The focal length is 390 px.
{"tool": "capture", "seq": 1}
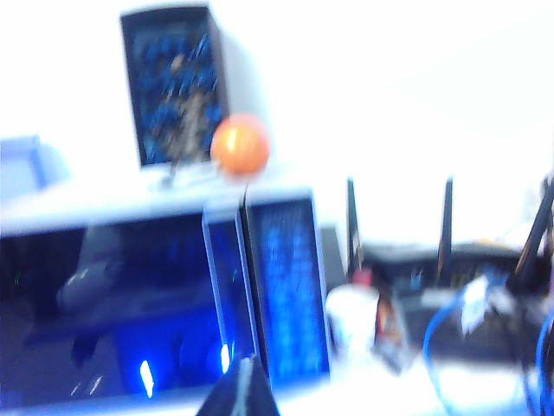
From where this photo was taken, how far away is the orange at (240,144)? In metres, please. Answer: 0.488 m.
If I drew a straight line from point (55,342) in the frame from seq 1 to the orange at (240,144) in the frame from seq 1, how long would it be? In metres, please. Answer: 0.328 m.
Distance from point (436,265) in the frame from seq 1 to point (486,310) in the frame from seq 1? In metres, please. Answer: 0.102 m.
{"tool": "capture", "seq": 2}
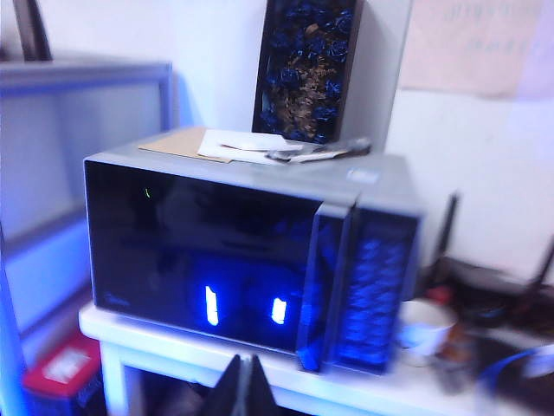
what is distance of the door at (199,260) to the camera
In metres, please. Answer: 0.551 m.
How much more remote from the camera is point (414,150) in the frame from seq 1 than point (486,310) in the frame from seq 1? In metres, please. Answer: 0.306 m.
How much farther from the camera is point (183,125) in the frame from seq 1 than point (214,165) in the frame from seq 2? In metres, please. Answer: 0.370 m.
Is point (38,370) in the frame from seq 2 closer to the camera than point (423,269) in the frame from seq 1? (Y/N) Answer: N.
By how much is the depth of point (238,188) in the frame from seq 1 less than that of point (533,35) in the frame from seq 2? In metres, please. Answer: 0.262 m.
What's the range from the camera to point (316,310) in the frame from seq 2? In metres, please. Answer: 0.494 m.
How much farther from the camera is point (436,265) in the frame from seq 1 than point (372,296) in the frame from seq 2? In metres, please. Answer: 0.130 m.
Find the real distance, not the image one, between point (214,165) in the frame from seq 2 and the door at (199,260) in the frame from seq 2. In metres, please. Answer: 0.135 m.
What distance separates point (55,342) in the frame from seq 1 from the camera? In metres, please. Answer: 0.478 m.
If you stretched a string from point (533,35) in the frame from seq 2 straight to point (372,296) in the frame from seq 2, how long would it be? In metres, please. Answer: 0.604 m.
